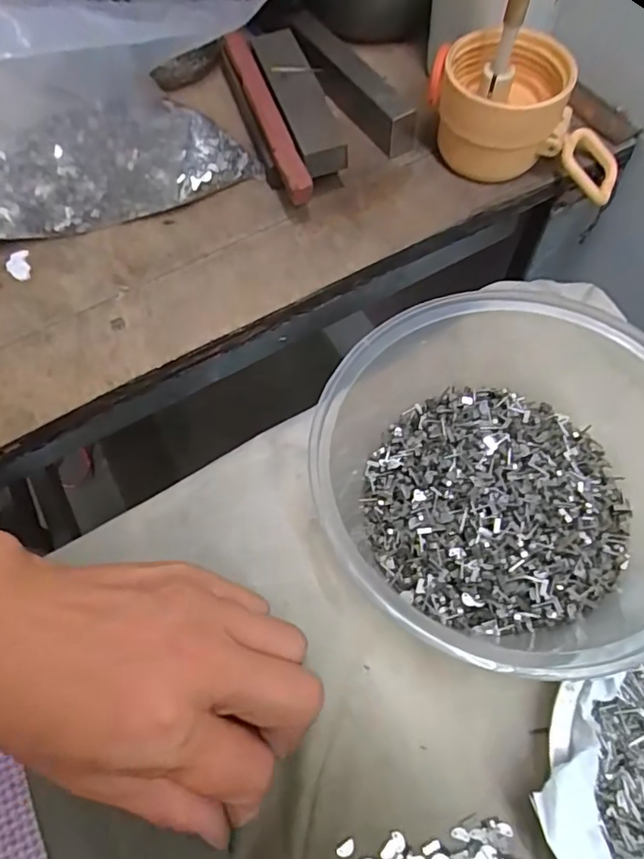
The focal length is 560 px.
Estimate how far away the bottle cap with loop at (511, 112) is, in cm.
29.2
